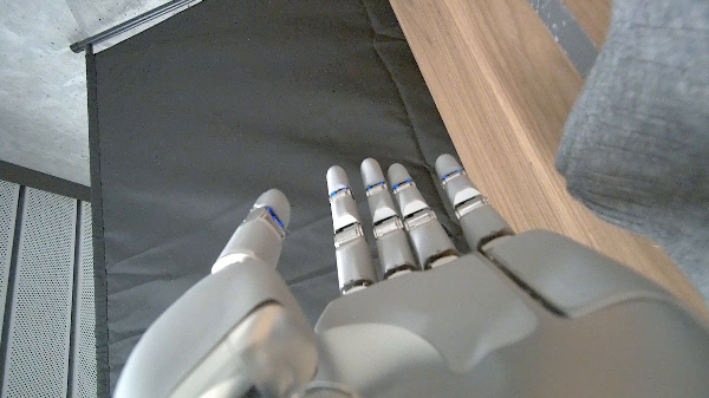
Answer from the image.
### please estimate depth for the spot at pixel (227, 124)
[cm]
59.2

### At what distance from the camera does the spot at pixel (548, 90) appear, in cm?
20.3

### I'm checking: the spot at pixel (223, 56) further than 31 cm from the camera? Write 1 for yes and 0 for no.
1

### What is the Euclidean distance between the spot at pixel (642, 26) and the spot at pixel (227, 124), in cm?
63.8

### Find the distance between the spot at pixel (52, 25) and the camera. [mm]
738

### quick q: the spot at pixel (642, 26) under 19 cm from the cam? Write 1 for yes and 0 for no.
1

